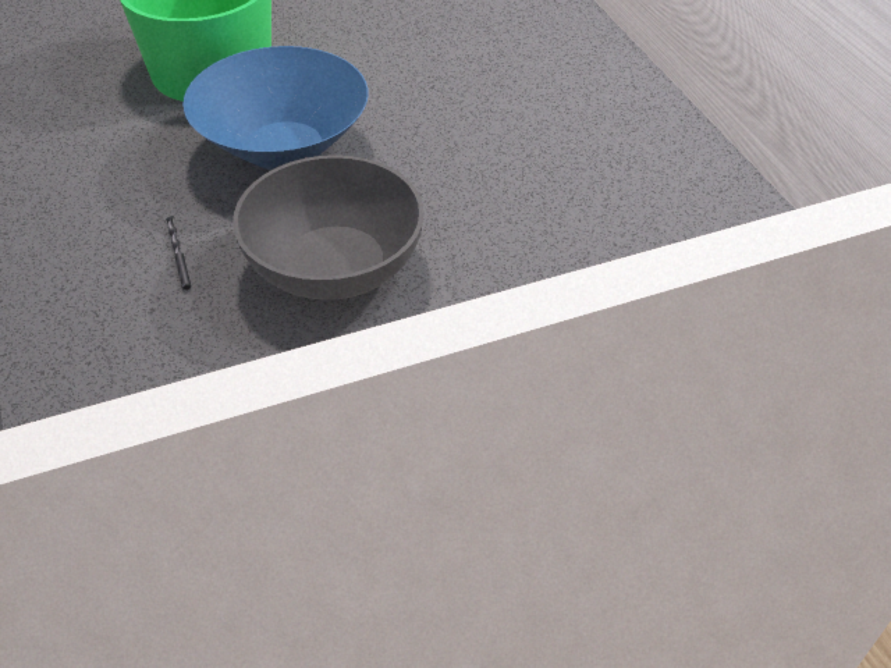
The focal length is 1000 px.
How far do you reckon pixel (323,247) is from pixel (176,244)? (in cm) 10 cm
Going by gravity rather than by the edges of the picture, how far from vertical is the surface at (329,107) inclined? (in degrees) 42°
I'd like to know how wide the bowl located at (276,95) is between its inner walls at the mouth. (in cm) 13 cm
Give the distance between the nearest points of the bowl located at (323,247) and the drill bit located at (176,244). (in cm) 4 cm
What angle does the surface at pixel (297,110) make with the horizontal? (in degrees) 47°
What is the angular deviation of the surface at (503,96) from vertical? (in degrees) 90°
